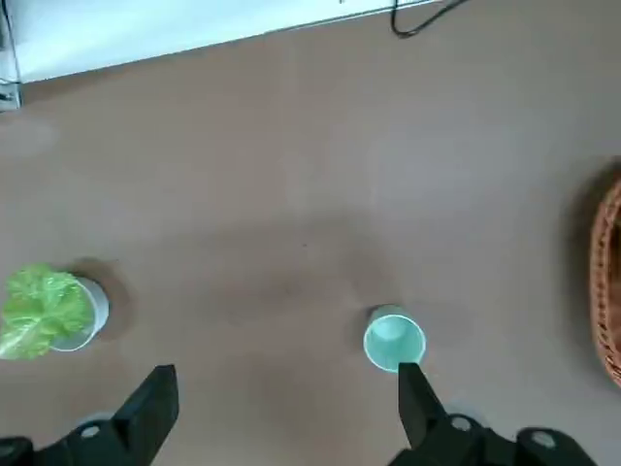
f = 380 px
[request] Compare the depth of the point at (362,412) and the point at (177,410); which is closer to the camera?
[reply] point at (177,410)
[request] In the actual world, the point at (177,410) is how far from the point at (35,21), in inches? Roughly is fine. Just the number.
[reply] 28
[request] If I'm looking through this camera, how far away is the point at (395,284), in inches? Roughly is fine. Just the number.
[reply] 22
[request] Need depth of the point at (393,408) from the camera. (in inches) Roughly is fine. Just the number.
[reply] 23
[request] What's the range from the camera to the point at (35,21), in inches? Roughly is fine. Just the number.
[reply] 23
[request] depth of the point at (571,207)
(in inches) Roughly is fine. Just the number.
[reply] 20
